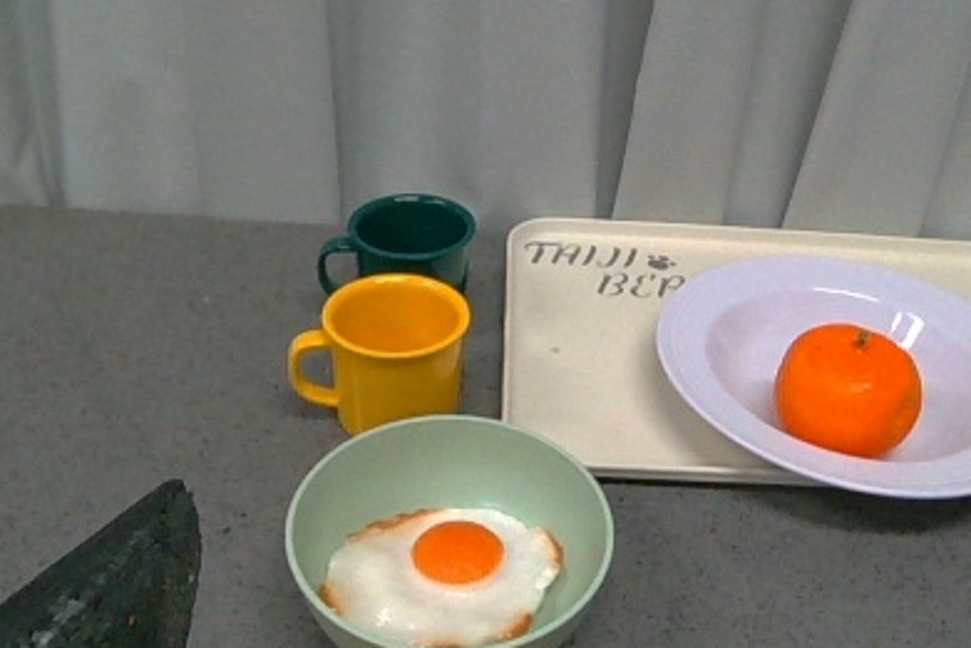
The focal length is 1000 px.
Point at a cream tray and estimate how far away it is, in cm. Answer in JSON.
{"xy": [589, 386], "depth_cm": 58.7}
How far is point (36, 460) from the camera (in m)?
0.511
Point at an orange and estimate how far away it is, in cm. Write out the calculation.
Pixel: (848, 386)
Edge pixels: (781, 366), (918, 412)
Size in the image = sqrt((918 - 781)^2 + (412 - 366)^2) = 145 px
True size: about 7.3 cm
Distance = focal length * true size / size in the image = 1000 * 7.3 / 145 = 50.3 cm
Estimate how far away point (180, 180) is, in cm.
72.5
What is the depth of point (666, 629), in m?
0.440
